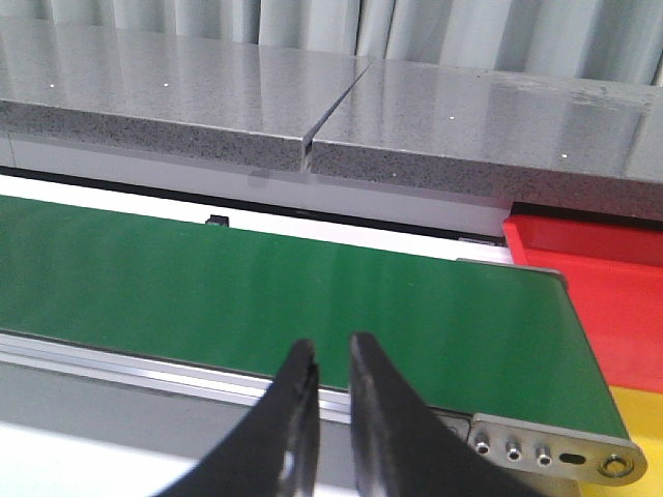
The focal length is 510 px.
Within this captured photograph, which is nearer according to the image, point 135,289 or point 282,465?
point 282,465

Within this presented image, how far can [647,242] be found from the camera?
524 millimetres

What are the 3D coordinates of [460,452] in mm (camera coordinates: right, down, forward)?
(18, 29, 69)

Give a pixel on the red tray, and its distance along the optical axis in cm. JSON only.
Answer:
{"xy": [592, 290], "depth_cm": 48.7}

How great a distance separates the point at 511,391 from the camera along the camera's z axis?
265 mm

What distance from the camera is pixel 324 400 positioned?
26.0 cm

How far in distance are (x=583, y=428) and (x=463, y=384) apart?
0.06 m

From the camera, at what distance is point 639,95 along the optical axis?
2.943 ft

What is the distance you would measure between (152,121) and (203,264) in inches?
10.55

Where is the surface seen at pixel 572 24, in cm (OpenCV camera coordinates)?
(48.0, -41.7, 101.2)

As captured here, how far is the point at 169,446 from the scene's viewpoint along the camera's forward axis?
30.4cm

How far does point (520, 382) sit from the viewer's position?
27.2 centimetres

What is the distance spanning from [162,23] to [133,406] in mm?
1080

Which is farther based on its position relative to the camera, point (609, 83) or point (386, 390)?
point (609, 83)

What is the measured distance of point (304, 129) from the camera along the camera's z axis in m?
0.56

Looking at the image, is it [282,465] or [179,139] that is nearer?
[282,465]

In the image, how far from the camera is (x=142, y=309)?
0.30 meters

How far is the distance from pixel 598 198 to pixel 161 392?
0.43 metres
